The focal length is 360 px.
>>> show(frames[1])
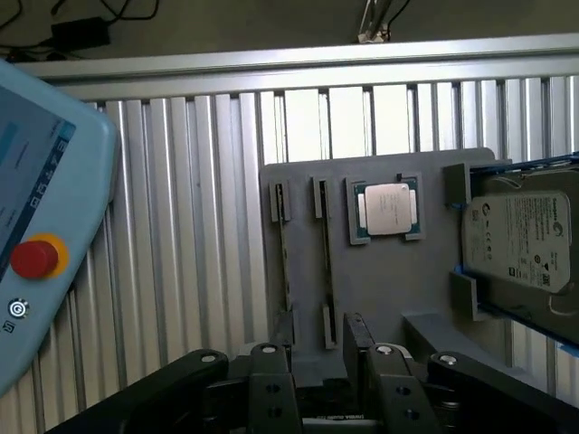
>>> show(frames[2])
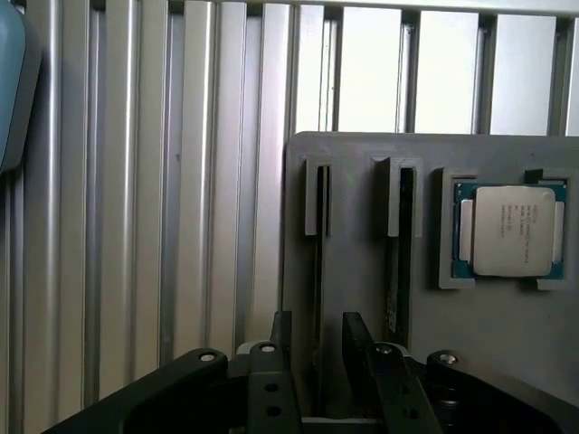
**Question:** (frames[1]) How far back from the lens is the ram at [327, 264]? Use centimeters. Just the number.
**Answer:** 30.8

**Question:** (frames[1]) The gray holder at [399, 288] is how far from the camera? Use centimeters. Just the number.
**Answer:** 31.6

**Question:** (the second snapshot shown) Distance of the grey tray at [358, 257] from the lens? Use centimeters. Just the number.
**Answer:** 17.9

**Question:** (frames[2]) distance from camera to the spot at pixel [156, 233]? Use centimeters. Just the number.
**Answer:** 18.7

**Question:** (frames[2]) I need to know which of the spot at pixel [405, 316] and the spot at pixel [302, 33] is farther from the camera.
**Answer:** spot at pixel [302, 33]

